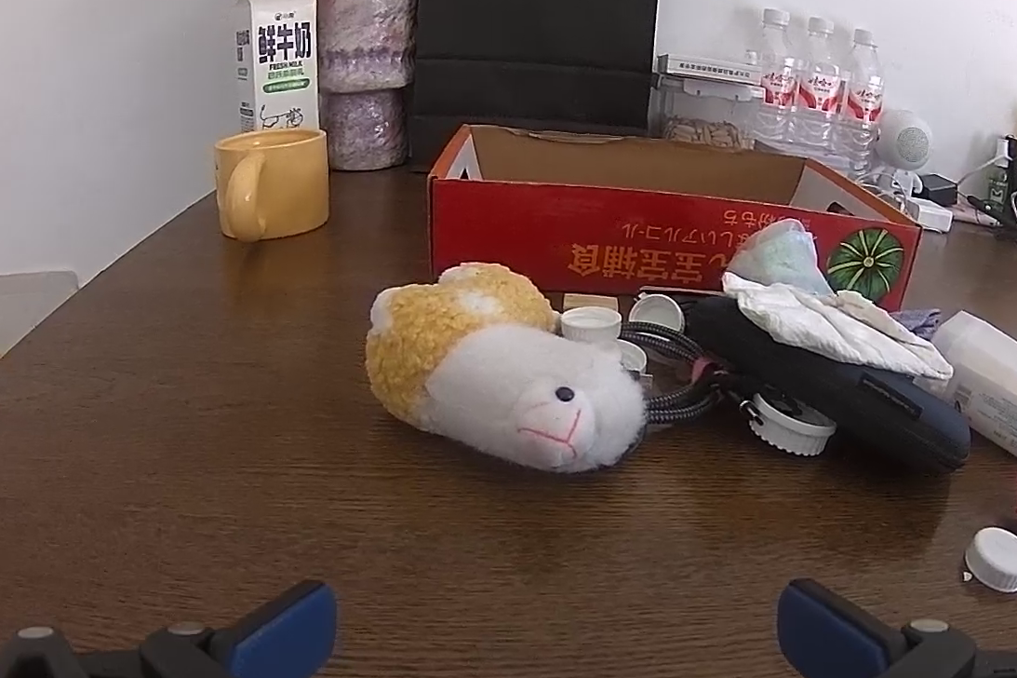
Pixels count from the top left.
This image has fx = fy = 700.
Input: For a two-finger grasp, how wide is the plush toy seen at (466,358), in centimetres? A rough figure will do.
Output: 11 centimetres
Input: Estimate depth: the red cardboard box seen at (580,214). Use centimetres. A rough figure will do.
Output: 40 centimetres
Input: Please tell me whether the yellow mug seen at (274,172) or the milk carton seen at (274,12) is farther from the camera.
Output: The milk carton
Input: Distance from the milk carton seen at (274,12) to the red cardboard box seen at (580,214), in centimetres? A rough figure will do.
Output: 44 centimetres
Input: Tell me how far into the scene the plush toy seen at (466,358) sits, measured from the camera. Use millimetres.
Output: 255 millimetres
